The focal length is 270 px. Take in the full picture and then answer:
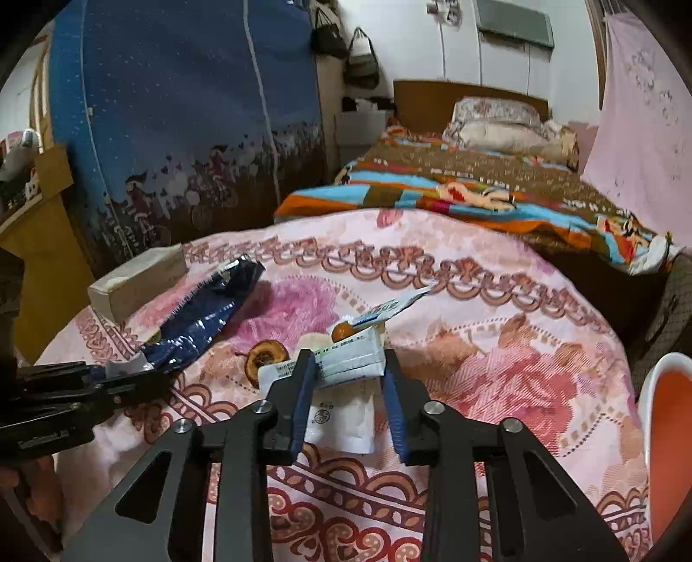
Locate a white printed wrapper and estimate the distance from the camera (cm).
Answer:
[346, 363], 11.2 cm

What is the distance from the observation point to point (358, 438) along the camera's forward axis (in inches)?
4.24

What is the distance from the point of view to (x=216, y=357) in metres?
0.15

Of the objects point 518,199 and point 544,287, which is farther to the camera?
point 518,199

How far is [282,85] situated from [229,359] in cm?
143.6

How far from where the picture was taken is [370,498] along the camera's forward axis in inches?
3.49

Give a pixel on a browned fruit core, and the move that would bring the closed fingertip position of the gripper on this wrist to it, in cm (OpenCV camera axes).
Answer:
(262, 357), offset (-4.8, 0.3, 1.7)

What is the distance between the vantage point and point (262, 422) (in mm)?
71

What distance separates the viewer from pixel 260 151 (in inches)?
40.60

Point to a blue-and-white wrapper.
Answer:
[385, 309]

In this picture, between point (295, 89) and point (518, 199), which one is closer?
point (518, 199)

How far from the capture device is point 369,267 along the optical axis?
204 mm

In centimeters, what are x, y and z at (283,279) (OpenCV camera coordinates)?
(-4.8, -0.7, 21.1)

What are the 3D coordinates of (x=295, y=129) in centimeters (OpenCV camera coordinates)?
(-26.1, -87.7, 125.9)

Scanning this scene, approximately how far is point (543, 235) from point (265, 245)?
0.57 metres

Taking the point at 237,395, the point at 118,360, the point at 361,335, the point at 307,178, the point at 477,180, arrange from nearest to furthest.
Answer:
the point at 361,335 → the point at 237,395 → the point at 118,360 → the point at 477,180 → the point at 307,178

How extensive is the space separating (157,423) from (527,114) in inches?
89.64

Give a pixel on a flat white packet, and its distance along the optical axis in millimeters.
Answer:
(342, 419), 115 millimeters

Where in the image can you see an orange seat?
[671,432]

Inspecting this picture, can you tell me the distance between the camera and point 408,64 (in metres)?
1.70

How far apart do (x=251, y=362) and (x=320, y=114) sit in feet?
6.13

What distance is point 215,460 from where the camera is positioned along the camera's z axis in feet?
0.21
